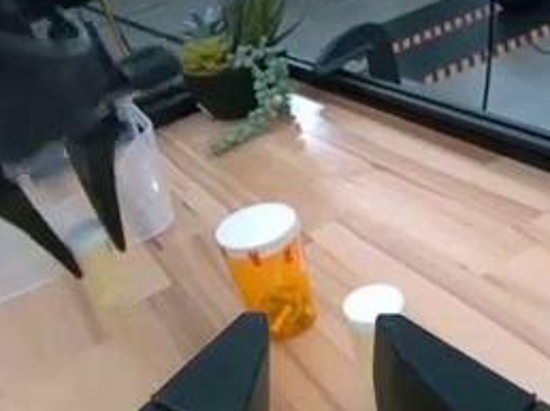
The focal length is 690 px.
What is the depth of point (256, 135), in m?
0.675
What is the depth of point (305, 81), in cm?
76.2
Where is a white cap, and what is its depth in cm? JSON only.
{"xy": [256, 228], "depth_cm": 37.8}
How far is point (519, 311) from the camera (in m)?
0.367
